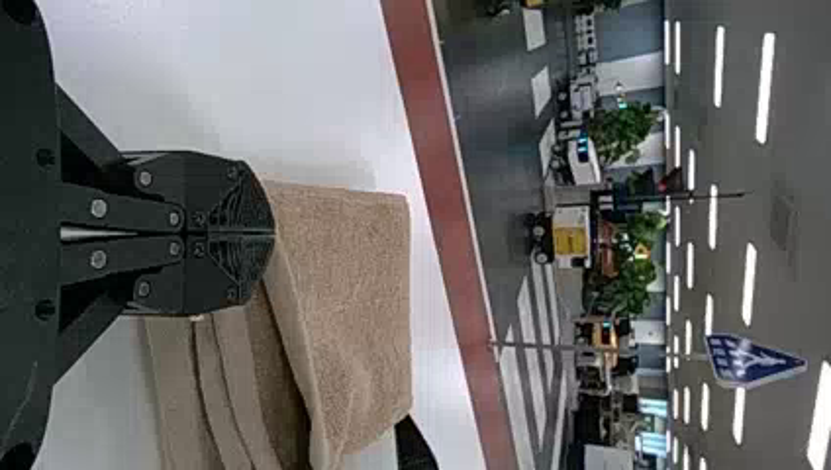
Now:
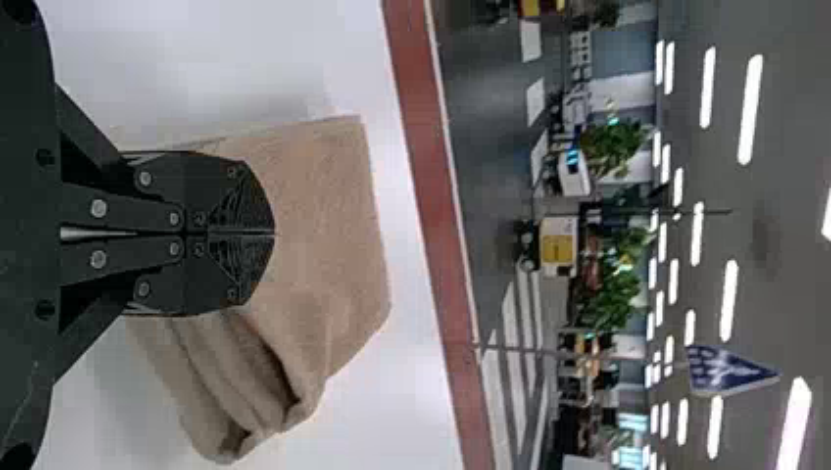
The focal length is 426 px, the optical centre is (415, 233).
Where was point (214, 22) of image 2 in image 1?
[208, 101]
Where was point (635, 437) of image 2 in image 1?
[657, 422]
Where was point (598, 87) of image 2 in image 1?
[605, 70]
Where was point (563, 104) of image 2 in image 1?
[570, 91]
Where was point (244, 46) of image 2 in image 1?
[242, 119]
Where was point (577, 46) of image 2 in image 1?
[581, 29]
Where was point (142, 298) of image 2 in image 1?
on the gripper
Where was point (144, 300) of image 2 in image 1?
on the gripper
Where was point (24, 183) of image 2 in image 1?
on the gripper
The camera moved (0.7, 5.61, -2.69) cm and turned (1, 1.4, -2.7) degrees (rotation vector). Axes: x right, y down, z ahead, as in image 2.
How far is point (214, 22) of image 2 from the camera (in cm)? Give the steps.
Same point in image 1: (208, 101)
Lens distortion: small
With the camera's turn undone = (208, 101) rotated by (-1, -1.4, 2.7) degrees = (203, 98)
Shift in y = 98 - 22 = 76 px
Pixels from centre = 98 - 233 = -135 px
Depth = (focal length * move down - pixels from centre * move ahead) / shift = (426 * 5.61 - (-135) * (-2.69)) / 76 = (2389.86 - 363.15) / 76 = 2026.71 / 76 = 26.7 cm
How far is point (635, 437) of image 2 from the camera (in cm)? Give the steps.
Same point in image 1: (657, 422)
Lens distortion: small
With the camera's turn undone = (657, 422) rotated by (-1, -1.4, 2.7) degrees = (636, 439)
Shift in y = 439 - 437 = 2 px, too small to triangulate
Estimated depth ~ 848.4 cm
